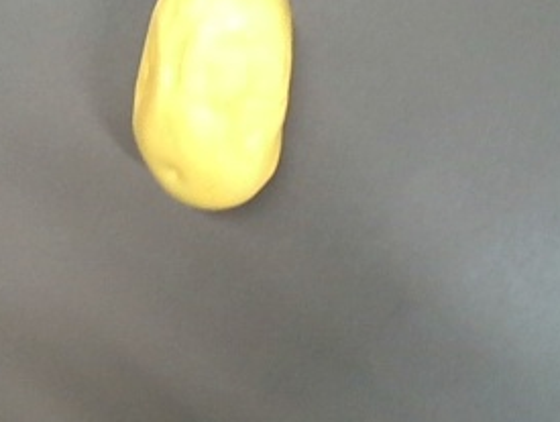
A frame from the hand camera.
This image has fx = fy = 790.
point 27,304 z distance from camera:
0.336 m
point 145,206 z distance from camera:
0.332 m
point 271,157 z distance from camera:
0.280 m
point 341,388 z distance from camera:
0.364 m
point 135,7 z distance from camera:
0.313 m
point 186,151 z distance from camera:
0.268 m
